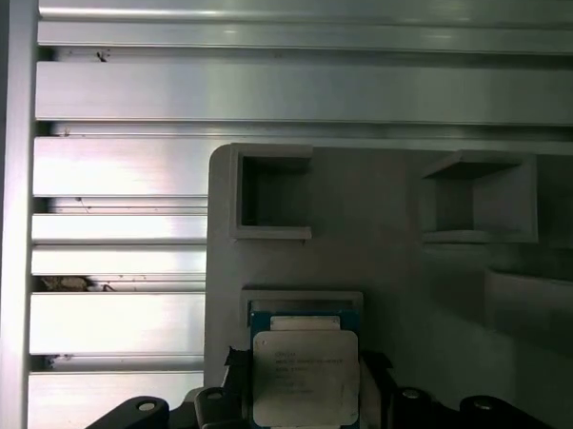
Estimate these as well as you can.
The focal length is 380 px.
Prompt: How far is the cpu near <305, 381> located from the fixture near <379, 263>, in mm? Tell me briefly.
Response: Estimated: 70 mm.

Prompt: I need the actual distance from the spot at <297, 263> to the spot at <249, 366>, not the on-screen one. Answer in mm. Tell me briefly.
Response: 57 mm

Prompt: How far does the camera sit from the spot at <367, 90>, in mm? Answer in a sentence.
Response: It's 201 mm away.

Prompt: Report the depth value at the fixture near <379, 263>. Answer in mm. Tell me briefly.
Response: Depth: 189 mm.

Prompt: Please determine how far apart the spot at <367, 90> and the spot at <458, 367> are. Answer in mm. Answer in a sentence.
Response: I get 150 mm.

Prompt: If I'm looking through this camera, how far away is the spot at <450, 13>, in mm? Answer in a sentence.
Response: I'd estimate 206 mm.

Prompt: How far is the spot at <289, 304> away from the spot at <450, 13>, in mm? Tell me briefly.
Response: 178 mm or so.

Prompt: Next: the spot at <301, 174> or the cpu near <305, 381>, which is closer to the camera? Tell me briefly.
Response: The cpu near <305, 381>.

